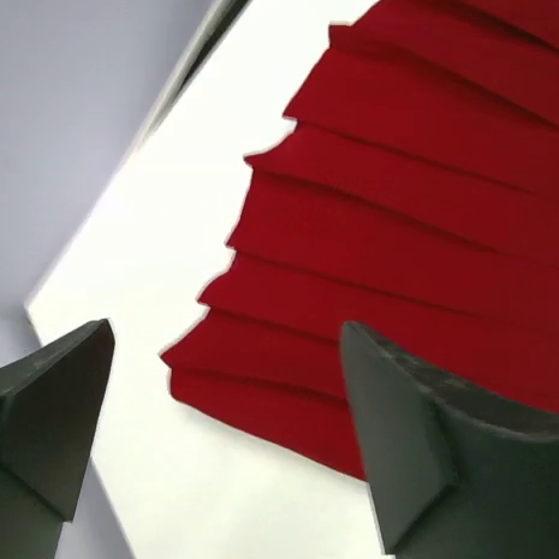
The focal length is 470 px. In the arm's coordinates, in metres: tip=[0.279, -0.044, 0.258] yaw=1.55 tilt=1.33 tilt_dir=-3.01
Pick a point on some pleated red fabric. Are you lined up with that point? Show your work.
Pleated red fabric: at (436, 204)
Spot straight below the gripper: (413, 409)
Gap right in the image ≈ 0.042 m
Gap up in the image ≈ 0.155 m
Image right, in the arm's axes = (cos(yaw), sin(yaw)) = (cos(1.55), sin(1.55)) = (0.021, 1.000)
Image up, in the arm's axes = (-sin(yaw), cos(yaw)) = (-1.000, 0.021)
Move = gap right · image right + gap up · image up = 0.042 · (0.021, 1.000) + 0.155 · (-1.000, 0.021) = (-0.154, 0.045) m
Target = tip + move = (0.279, -0.044) + (-0.154, 0.045) = (0.125, 0.001) m
Distance to move = √((-0.154)² + 0.045²) = 0.160 m
Lined up (within 0.02 m)? 0.160 ≥ 0.02, so no
